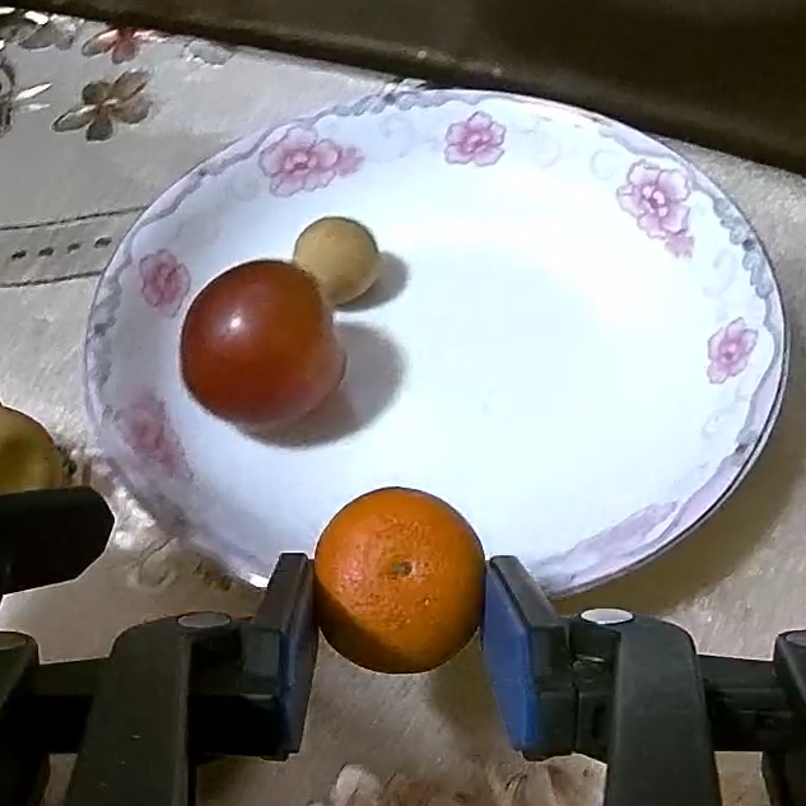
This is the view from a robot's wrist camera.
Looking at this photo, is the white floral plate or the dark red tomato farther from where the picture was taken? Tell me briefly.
The white floral plate, by depth.
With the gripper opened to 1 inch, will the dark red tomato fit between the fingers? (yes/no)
no
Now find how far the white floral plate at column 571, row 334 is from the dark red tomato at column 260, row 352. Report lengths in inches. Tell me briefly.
Straight line: 3.4 inches.
